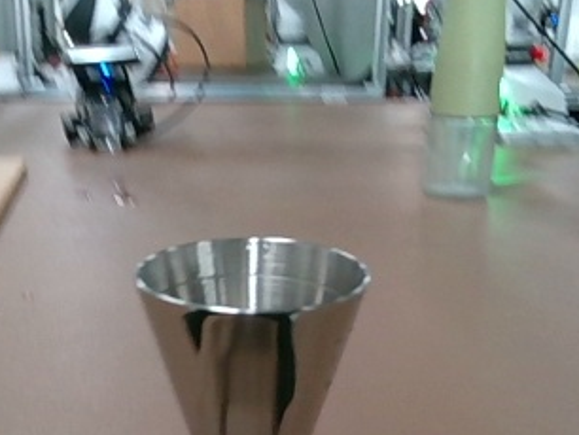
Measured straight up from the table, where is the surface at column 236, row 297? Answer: It's 104mm up.
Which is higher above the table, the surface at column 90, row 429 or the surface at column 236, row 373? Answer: The surface at column 236, row 373 is higher.
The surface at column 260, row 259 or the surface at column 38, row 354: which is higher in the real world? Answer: The surface at column 260, row 259 is higher.
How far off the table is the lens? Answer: The camera is at 160mm.
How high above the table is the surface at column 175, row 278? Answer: Its height is 110mm.
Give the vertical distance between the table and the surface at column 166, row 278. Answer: It's 110mm up.
